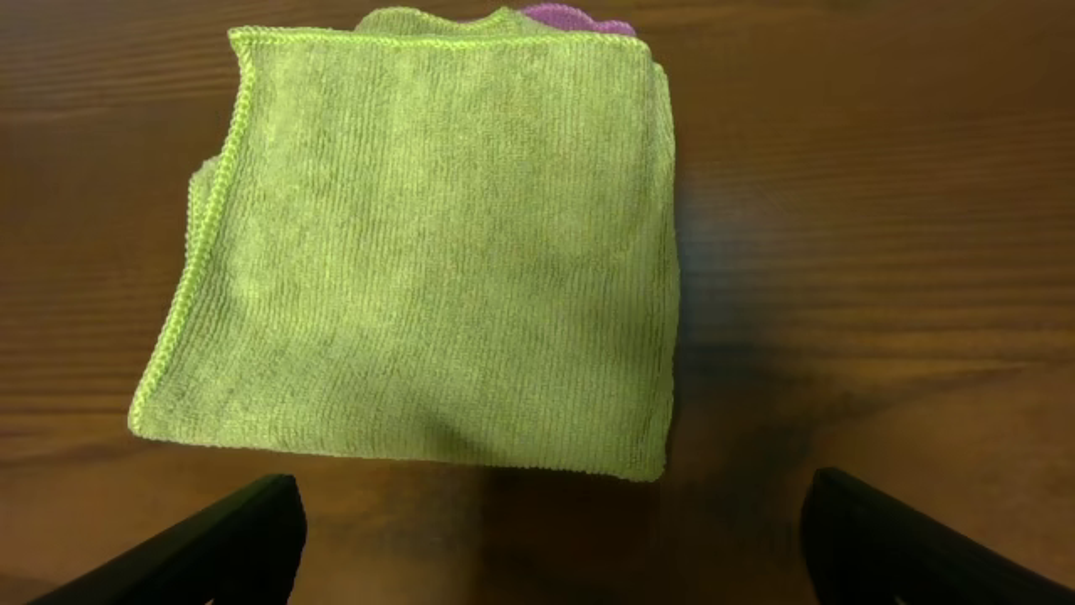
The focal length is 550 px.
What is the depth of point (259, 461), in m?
0.191
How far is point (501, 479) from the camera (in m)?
0.176
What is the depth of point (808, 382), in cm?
17.6
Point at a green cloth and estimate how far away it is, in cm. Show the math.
Pixel: (427, 301)
Edges: (189, 216), (673, 255)
Size in pixels = √((673 - 189)² + (255 - 216)²) = 486 px
Actual size ≈ 15.1 cm
Distance from the camera = focal length · actual size / size in pixels = 550 · 15.1 / 486 = 17.1 cm
